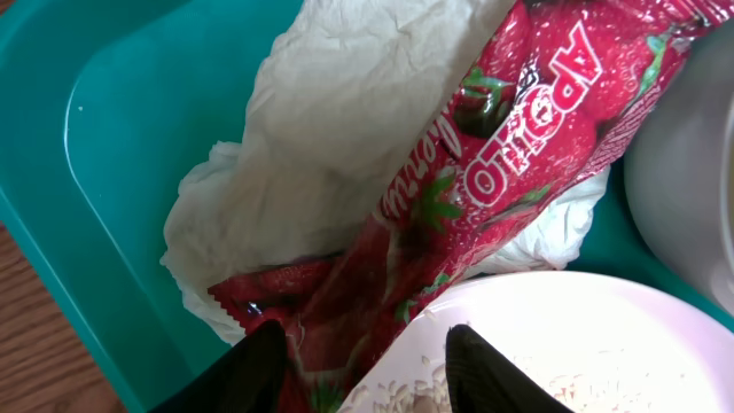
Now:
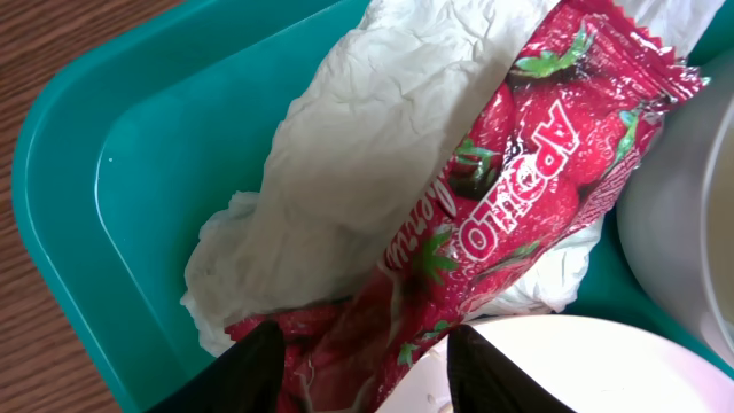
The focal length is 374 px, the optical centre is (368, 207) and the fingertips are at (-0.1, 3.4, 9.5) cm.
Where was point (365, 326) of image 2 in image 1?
[359, 282]
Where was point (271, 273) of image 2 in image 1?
[254, 226]
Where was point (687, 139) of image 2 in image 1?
[705, 80]
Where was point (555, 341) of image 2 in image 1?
[557, 298]
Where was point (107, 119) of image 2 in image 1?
[73, 62]
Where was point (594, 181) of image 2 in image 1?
[614, 118]
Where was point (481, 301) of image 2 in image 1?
[483, 253]
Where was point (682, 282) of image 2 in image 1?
[695, 238]
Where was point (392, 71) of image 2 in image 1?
[387, 2]
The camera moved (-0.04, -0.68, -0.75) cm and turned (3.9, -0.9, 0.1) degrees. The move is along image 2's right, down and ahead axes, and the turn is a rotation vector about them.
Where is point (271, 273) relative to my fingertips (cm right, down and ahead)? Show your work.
Same point in image 1: (254, 226)
Lens distortion: small
With the camera's turn undone = (254, 226) rotated by (-3.9, 0.9, -0.1) degrees = (260, 252)
Disparity in y = 252 - 273 = -21 px
Pixels from centre = 252 - 207 = 45 px
Depth = (focal length × move down - pixels from centre × move ahead) / disparity = (374 × (-0.68) - 45 × (-0.75)) / (-21) = (-254.32 - (-33.75)) / (-21) = -220.57 / (-21) = 10.5 cm
Right of the camera = (x - centre x) × depth / focal length = (271 - 368) × 10.5 / 374 = -2.7 cm
Down from the camera = (y - centre y) × depth / focal length = (273 - 207) × 10.5 / 374 = 1.9 cm
Offset = (right, down, depth) - fingertips = (-2.7, 1.9, 10.5) - (-0.1, 3.4, 9.5) = (-2.6, -1.5, 1.0) cm
Would the fingertips close on that exact spot? no
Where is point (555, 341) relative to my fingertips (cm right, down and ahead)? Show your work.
Same point in image 1: (557, 298)
Lens distortion: small
With the camera's turn undone = (557, 298) rotated by (-3.9, 0.9, -0.1) degrees = (568, 326)
Disparity in y = 326 - 341 = -15 px
Pixels from centre = 326 - 207 = 119 px
Depth = (focal length × move down - pixels from centre × move ahead) / disparity = (374 × (-0.68) - 119 × (-0.75)) / (-15) = (-254.32 - (-89.25)) / (-15) = -165.07 / (-15) = 11.0 cm
Right of the camera = (x - centre x) × depth / focal length = (555 - 368) × 11.0 / 374 = 5.5 cm
Down from the camera = (y - centre y) × depth / focal length = (341 - 207) × 11.0 / 374 = 3.9 cm
Offset = (right, down, depth) - fingertips = (5.5, 3.9, 11.0) - (-0.1, 3.4, 9.5) = (5.6, 0.5, 1.5) cm
Would the fingertips close on that exact spot? no
